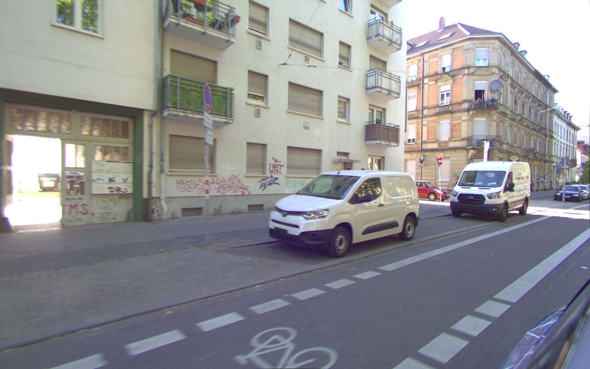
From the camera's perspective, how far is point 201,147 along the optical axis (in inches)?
432

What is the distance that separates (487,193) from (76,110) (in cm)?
1468

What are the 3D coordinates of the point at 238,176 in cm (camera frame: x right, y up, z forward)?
(-203, 16, 1180)

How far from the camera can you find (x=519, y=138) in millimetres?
35414

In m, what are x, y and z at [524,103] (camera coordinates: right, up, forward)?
(27.63, 8.84, 36.18)

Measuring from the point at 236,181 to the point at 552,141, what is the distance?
5367 cm

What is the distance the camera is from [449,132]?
31.8m

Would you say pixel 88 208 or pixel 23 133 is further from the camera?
pixel 88 208

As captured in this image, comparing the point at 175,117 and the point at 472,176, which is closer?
the point at 175,117

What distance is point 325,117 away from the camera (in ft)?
48.4

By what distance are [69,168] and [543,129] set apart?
53139mm

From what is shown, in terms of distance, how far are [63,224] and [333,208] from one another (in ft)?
25.5

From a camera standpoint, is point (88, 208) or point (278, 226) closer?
point (278, 226)

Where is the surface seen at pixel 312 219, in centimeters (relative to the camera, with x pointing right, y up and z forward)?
(43, -74, 606)

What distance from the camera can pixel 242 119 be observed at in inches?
466

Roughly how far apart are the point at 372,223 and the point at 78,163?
331 inches

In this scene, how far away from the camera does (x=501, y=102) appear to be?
30638mm

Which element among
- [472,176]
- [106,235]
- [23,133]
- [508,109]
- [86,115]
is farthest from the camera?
[508,109]

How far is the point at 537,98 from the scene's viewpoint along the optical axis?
39412 mm

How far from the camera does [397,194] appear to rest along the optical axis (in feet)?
25.4

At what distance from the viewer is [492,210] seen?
39.4 ft

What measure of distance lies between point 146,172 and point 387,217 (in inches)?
289

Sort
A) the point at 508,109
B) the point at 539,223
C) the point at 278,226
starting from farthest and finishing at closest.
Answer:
the point at 508,109 > the point at 539,223 > the point at 278,226
